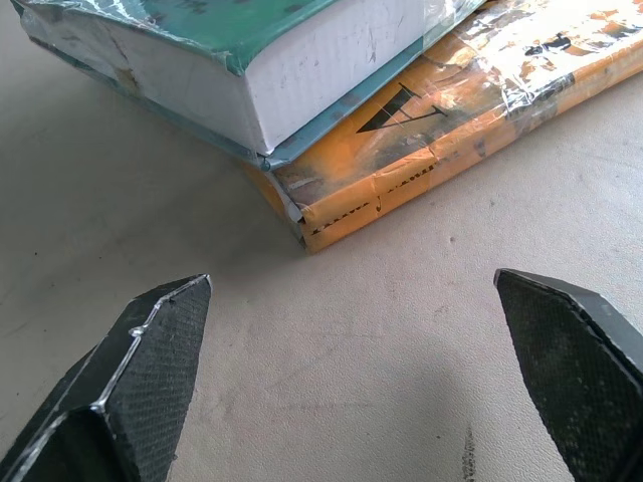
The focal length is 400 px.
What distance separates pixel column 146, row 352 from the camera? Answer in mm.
66 mm
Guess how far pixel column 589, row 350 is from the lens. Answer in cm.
7 cm
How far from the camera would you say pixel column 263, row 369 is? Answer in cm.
11 cm
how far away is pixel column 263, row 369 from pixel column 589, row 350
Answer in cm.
8 cm
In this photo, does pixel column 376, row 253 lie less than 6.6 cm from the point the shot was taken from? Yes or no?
no
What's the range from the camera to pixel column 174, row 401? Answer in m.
0.08 m
